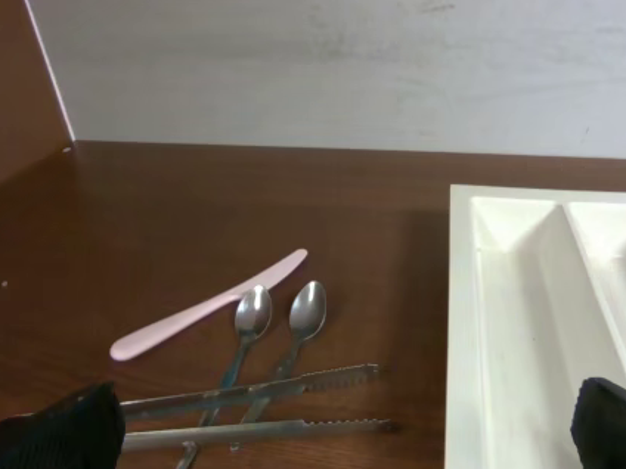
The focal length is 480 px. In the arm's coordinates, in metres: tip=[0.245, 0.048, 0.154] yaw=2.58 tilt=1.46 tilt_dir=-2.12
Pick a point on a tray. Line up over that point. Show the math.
Tray: at (594, 292)
Going straight down, the gripper lands: below the picture
Error right in the picture ≈ 0.150 m
Error up in the picture ≈ 0.177 m
Picture right, in the arm's axes = (cos(yaw), sin(yaw)) = (cos(2.58), sin(2.58)) = (-0.846, 0.533)
Picture up, in the arm's axes = (-sin(yaw), cos(yaw)) = (-0.533, -0.846)
Move = error right × picture right + error up × picture up = 0.150 × (-0.846, 0.533) + 0.177 × (-0.533, -0.846) = (-0.221, -0.070) m
Target = tip + move = (0.245, 0.048) + (-0.221, -0.070) = (0.024, -0.022) m
Distance to move = √((-0.221)² + (-0.070)²) = 0.232 m
Lined up before moving (within 0.02 m)? 0.232 ≥ 0.02, so no
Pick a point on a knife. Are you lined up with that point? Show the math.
Knife: at (138, 341)
Going straight down, the gripper lands: below the picture
Error right in the picture ≈ -0.162 m
Error up in the picture ≈ 0.188 m
Picture right, in the arm's axes = (cos(yaw), sin(yaw)) = (cos(2.58), sin(2.58)) = (-0.846, 0.533)
Picture up, in the arm's axes = (-sin(yaw), cos(yaw)) = (-0.533, -0.846)
Move = error right × picture right + error up × picture up = -0.162 × (-0.846, 0.533) + 0.188 × (-0.533, -0.846) = (0.037, -0.245) m
Target = tip + move = (0.245, 0.048) + (0.037, -0.245) = (0.282, -0.197) m
Distance to move = √(0.037² + (-0.245)²) = 0.248 m
Lined up (within 0.02 m)? 0.248 ≥ 0.02, so no
